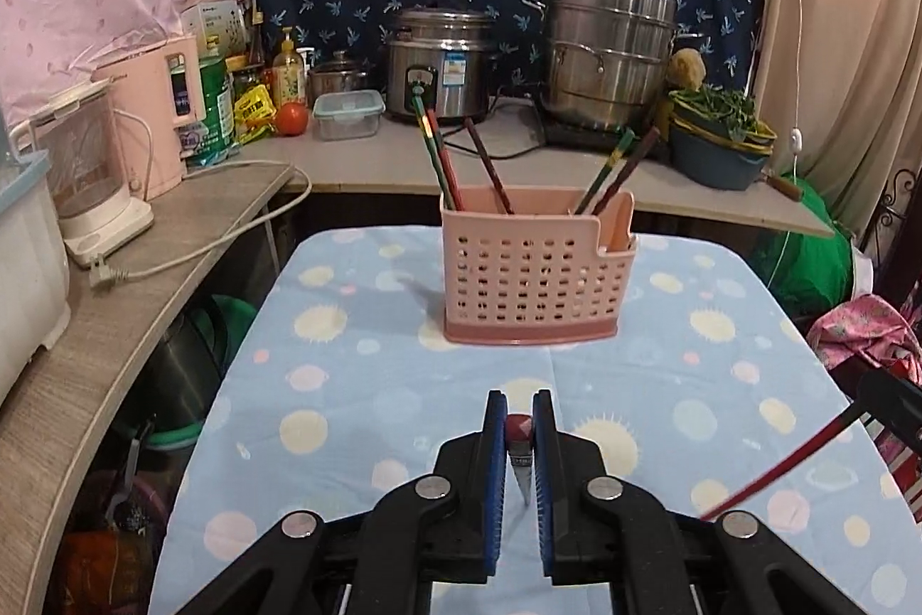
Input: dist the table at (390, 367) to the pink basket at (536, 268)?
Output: 16.9 cm
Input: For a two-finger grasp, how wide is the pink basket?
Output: 18.0 cm
